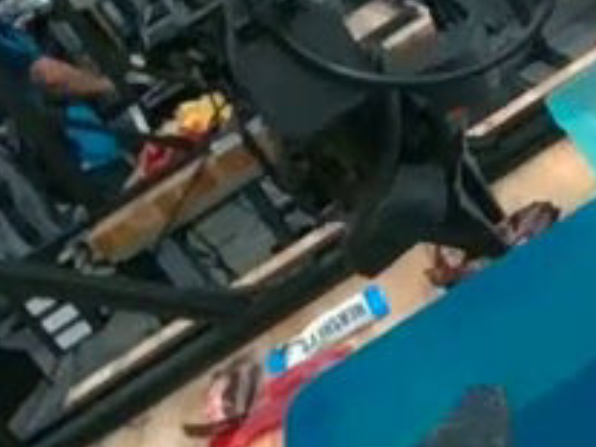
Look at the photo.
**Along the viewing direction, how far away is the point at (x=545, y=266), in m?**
0.426

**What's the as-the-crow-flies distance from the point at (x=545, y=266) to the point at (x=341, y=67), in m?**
0.132

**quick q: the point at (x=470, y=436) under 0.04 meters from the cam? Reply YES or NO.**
NO.

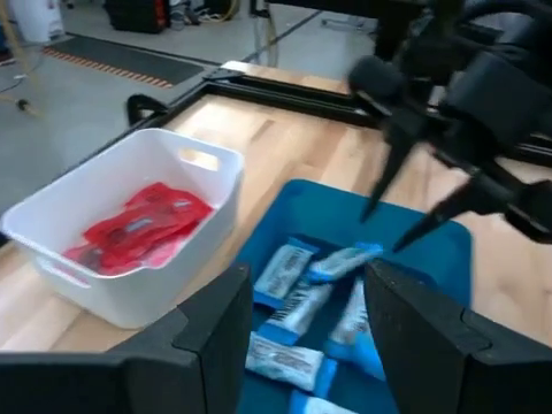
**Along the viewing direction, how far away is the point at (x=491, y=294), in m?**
0.370

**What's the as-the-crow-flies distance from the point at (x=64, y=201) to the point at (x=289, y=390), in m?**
0.267

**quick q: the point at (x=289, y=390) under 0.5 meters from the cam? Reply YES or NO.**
YES.

